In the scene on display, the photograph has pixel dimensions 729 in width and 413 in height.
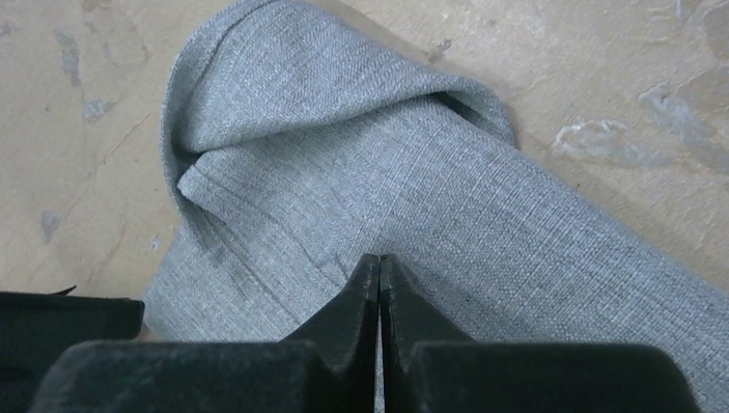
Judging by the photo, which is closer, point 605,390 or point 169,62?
point 605,390

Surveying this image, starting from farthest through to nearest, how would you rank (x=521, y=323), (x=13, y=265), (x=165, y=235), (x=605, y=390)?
(x=13, y=265) → (x=165, y=235) → (x=521, y=323) → (x=605, y=390)

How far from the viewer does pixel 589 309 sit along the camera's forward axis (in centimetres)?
12.4

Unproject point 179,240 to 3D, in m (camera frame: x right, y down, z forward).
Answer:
(-0.076, 0.014, 0.190)

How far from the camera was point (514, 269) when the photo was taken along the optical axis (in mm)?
134

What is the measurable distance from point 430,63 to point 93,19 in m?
0.200

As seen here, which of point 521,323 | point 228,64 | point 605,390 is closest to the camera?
point 605,390

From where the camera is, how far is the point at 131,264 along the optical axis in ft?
0.738

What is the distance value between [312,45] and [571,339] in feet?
0.411

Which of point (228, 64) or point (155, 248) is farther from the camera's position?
point (155, 248)

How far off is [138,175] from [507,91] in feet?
0.588

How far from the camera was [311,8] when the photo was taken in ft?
0.532

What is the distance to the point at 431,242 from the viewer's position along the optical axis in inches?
5.73

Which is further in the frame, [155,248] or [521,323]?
[155,248]

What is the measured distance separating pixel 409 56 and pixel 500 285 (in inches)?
3.51

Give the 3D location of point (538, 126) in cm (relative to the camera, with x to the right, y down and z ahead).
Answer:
(5.7, -2.6, 14.5)

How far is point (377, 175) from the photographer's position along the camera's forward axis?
0.153 metres

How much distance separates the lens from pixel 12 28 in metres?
0.287

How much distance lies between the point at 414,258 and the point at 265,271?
6.1 centimetres

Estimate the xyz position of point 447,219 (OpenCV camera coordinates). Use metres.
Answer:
(0.027, 0.004, 0.143)

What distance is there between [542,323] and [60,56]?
0.946 feet

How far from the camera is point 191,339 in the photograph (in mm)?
184

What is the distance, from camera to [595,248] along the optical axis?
12.5 cm
